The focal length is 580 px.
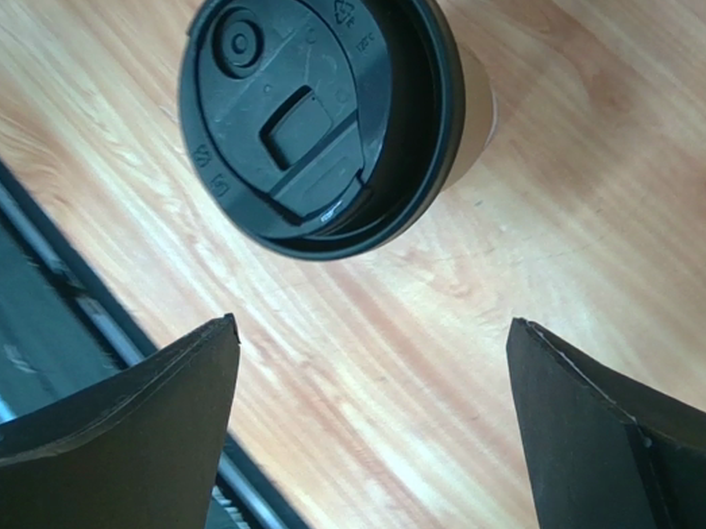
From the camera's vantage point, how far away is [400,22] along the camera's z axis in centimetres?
14.3

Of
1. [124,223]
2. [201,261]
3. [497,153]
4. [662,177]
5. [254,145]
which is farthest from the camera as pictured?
[124,223]

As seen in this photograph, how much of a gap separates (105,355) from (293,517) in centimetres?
15.7

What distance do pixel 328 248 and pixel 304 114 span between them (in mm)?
36

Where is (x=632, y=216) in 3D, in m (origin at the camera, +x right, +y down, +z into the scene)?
(0.105, -0.018, 0.214)

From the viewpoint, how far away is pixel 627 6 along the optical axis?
0.201m

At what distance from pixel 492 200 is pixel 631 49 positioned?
0.244 ft

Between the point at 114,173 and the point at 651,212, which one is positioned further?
the point at 114,173

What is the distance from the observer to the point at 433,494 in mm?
281

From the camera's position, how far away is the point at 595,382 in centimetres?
9.8

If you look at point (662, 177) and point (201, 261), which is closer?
point (662, 177)

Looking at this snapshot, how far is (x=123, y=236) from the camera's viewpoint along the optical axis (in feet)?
1.139

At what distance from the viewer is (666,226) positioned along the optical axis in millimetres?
209

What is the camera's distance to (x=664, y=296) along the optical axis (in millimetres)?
214

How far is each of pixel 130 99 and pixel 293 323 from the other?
15.3cm

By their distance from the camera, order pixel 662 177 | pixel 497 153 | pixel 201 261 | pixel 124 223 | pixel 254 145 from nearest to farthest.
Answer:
1. pixel 254 145
2. pixel 662 177
3. pixel 497 153
4. pixel 201 261
5. pixel 124 223

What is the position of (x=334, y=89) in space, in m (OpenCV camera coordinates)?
(-0.005, -0.044, 0.147)

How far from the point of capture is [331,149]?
0.151 metres

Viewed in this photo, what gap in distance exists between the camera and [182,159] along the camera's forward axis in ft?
1.027

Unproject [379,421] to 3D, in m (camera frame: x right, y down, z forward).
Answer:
(0.014, 0.078, 0.287)

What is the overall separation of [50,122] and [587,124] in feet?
1.011

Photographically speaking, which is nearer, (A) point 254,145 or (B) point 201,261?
(A) point 254,145

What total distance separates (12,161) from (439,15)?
339 millimetres
